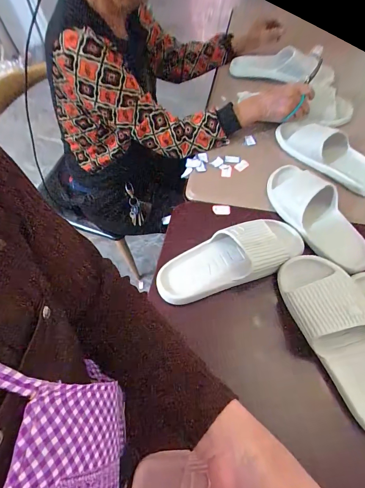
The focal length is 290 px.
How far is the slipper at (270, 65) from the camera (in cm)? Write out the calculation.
Edge pixels: (230, 64), (321, 64)
True size across the view ≈ 25.8 cm
Apparent size = 321 − 230 = 91 px
Distance = focal length × true size / apparent size = 290 × 25.8 / 91 = 82.2 cm
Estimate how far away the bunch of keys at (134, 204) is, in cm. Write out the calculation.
Edge pixels: (131, 184), (138, 225)
True size across the view ≈ 13.2 cm
Apparent size = √((138 − 131)² + (225 − 184)²) = 42 px
Distance = focal length × true size / apparent size = 290 × 13.2 / 42 = 91.1 cm
